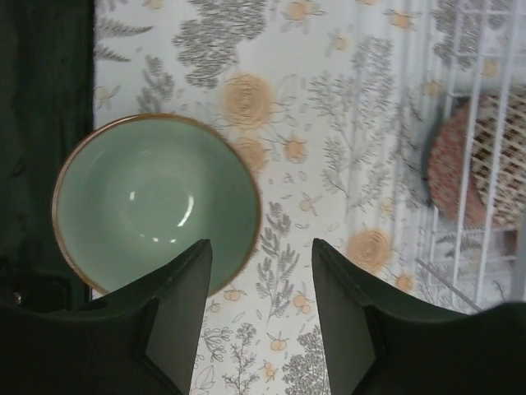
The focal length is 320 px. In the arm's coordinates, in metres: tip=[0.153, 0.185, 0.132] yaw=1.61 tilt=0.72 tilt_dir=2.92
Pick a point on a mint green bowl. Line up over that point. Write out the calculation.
Mint green bowl: pixel (152, 184)
Spot straight below the gripper: (239, 211)
Gap right in the image ≈ -0.061 m
Gap up in the image ≈ 0.013 m
Image right, in the arm's axes = (cos(yaw), sin(yaw)) = (cos(1.61), sin(1.61)) = (-0.039, 0.999)
Image up, in the arm's axes = (-sin(yaw), cos(yaw)) = (-0.999, -0.039)
Move = gap right × image right + gap up × image up = -0.061 × (-0.039, 0.999) + 0.013 × (-0.999, -0.039) = (-0.011, -0.061) m
New position = tip + move = (0.153, 0.185) + (-0.011, -0.061) = (0.142, 0.124) m
Distance to move = √((-0.011)² + (-0.061)²) = 0.062 m
Lined up before moving (within 0.02 m)? 0.062 ≥ 0.02, so no
